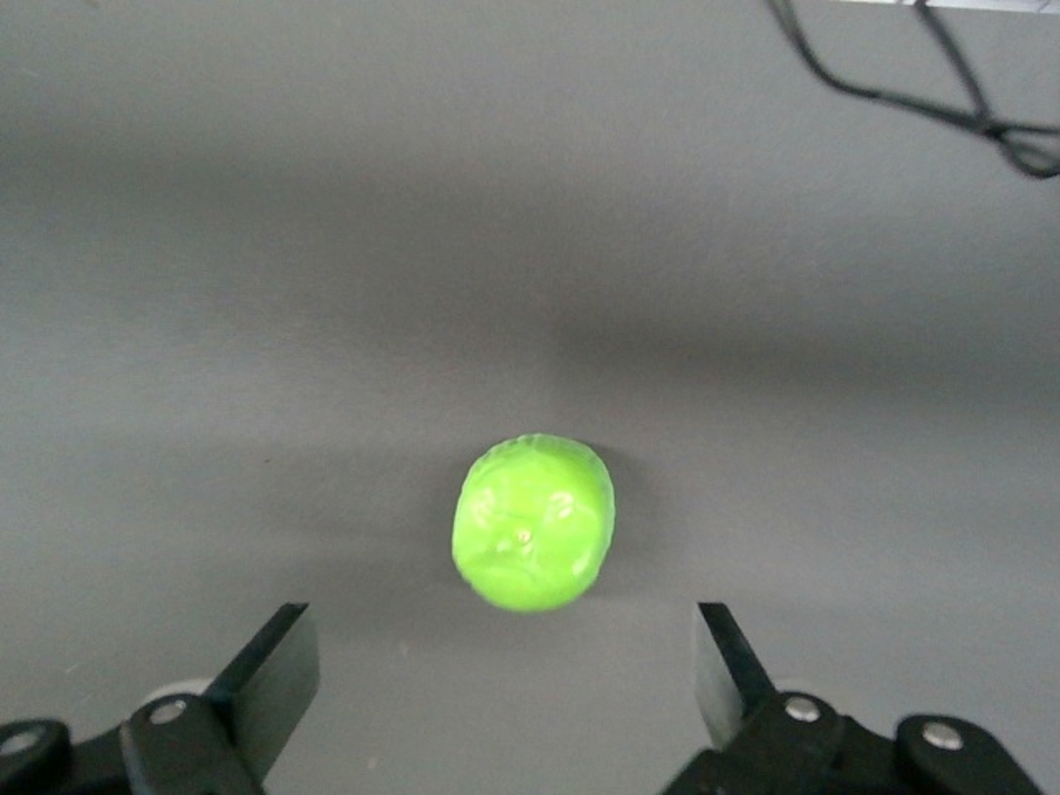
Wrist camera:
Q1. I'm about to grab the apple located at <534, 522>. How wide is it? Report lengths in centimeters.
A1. 6.1cm

